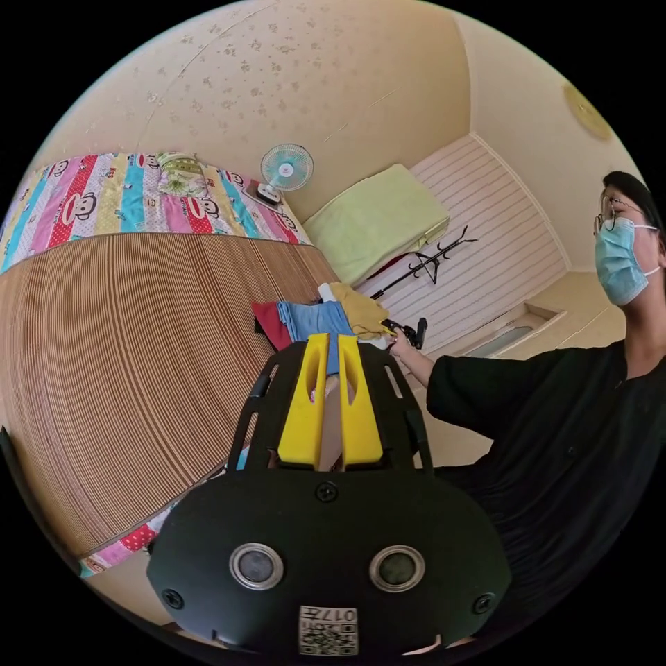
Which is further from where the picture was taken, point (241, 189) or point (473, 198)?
point (473, 198)

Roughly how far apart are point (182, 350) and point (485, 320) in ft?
9.295

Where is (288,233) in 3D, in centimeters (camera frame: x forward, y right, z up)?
(120.4, -33.3, 72.3)

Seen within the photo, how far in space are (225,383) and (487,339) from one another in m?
2.718

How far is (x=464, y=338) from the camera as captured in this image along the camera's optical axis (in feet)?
7.446

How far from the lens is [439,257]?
6.825 feet

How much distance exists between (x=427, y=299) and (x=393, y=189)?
1394 mm

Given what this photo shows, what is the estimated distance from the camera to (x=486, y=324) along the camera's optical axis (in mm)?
2057

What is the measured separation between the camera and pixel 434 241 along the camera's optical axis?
2049 mm

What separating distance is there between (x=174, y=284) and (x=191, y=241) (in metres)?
0.256

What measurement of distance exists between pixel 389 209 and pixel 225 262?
1.933 m

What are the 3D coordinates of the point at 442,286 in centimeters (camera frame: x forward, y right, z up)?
(217.7, 131.4, 64.5)

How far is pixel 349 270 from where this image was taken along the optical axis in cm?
214.2

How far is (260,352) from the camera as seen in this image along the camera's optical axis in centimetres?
64.7

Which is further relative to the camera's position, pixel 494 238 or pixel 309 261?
pixel 494 238

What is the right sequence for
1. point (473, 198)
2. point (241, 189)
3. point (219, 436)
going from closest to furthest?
point (219, 436), point (241, 189), point (473, 198)

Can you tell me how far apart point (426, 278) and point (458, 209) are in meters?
1.022

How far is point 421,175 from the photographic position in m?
1.862

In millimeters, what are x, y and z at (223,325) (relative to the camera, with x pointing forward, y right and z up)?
(582, -377, 45)

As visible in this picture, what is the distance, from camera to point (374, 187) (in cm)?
182.7

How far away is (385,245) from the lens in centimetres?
198.0

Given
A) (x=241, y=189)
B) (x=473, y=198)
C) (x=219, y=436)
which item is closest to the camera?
(x=219, y=436)

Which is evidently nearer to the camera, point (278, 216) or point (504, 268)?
point (278, 216)
